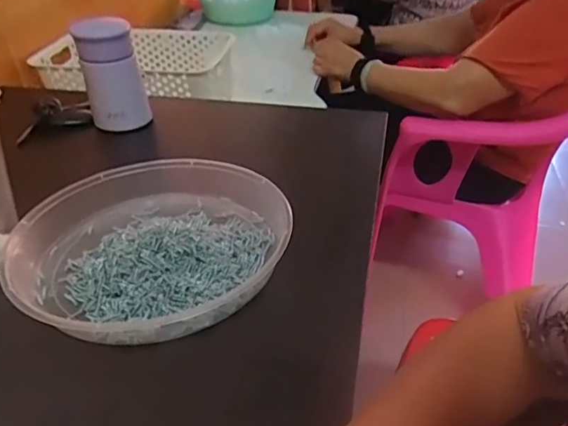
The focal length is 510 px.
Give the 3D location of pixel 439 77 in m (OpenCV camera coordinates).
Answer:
(0.289, -0.249, 0.942)

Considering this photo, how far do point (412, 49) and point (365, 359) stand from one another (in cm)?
82.8

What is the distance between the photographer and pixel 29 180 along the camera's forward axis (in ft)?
2.37

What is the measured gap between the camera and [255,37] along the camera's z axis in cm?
152.7

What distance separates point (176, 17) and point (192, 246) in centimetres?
133.4

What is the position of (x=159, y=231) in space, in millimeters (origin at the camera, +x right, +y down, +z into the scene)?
(-110, 18, 474)

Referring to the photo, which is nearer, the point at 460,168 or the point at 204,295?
the point at 204,295

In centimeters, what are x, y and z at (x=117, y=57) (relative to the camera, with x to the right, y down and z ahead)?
(-20.1, -18.9, 67.2)

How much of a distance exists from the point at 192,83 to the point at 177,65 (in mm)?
221

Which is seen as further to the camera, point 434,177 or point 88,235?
point 434,177

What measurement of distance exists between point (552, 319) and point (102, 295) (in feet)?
1.12

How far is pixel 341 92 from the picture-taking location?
1.18m

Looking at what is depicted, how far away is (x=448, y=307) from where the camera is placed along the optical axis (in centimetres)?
134.0

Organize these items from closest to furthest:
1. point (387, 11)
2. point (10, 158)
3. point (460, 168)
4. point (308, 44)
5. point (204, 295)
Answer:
point (204, 295), point (10, 158), point (460, 168), point (308, 44), point (387, 11)

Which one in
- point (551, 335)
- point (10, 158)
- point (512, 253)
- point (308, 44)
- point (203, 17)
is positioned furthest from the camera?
point (203, 17)

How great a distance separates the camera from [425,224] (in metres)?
1.61

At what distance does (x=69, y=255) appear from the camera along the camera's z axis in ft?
1.61

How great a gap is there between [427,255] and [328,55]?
0.81m

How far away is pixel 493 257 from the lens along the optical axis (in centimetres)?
123.7

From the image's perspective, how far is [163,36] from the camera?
107.3cm

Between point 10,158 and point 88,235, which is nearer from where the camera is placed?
point 88,235

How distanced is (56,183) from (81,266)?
30.8cm

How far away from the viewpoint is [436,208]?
3.831ft
